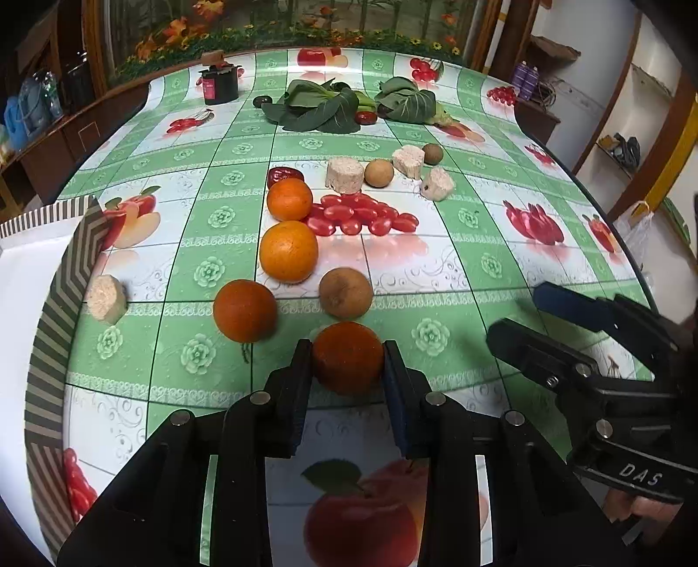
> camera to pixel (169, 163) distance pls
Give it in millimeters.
around 212 mm
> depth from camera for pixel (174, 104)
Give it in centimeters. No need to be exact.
around 33 cm
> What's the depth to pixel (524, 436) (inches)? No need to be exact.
around 2 in
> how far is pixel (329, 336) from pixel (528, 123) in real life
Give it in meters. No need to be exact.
around 1.65 m
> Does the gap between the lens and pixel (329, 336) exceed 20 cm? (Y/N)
N
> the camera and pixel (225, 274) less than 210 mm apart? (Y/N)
Y
